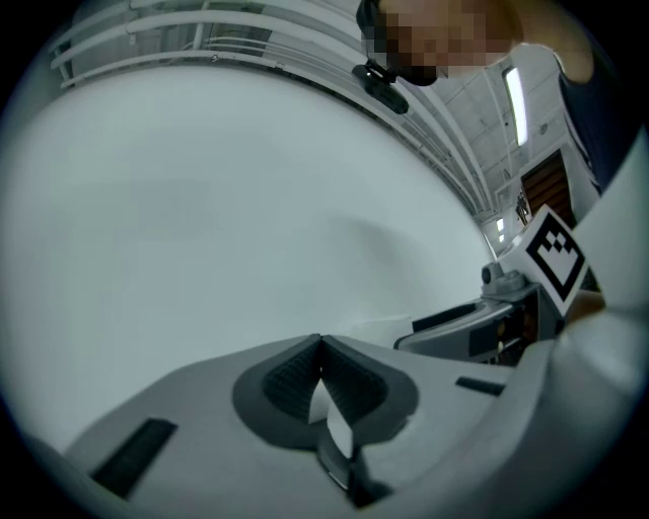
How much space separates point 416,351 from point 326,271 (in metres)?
0.14

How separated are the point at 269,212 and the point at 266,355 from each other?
0.18 meters

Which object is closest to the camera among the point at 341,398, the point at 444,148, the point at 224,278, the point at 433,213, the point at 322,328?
the point at 341,398

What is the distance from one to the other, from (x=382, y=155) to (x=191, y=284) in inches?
31.02

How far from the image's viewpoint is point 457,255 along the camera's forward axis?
0.53 metres

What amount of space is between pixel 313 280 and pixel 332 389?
0.12m

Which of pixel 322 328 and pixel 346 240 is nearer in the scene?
pixel 322 328

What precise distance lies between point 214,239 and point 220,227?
1.8 centimetres

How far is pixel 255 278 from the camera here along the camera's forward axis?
0.515 ft

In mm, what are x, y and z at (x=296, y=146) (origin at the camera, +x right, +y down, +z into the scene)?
(-65, -263, 303)

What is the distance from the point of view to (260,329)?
0.14 metres

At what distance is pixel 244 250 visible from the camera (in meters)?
0.16

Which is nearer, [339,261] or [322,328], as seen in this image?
[322,328]

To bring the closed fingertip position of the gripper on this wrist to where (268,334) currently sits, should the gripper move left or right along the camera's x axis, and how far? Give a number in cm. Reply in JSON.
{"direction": "left", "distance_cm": 6.5}

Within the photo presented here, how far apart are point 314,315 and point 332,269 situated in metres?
0.07

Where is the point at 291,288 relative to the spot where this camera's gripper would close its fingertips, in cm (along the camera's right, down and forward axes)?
(-4.6, -2.1, 6.2)

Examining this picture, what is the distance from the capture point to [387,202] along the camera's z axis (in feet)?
1.25

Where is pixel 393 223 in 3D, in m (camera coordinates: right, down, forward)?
(0.167, -0.088, 0.345)

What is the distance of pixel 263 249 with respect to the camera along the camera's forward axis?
0.572 feet

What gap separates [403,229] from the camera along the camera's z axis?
1.166 ft

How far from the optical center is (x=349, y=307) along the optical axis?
19.7cm

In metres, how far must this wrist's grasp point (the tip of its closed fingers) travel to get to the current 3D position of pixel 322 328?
0.07

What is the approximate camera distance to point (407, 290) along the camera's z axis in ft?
0.88

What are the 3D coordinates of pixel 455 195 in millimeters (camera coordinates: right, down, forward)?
(2034, -1009, 1840)

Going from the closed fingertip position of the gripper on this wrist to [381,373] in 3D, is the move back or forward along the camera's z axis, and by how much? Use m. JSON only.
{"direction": "back", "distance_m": 0.057}

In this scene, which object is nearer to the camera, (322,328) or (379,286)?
(322,328)

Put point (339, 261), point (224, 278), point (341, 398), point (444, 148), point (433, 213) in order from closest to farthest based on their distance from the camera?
1. point (341, 398)
2. point (224, 278)
3. point (339, 261)
4. point (433, 213)
5. point (444, 148)
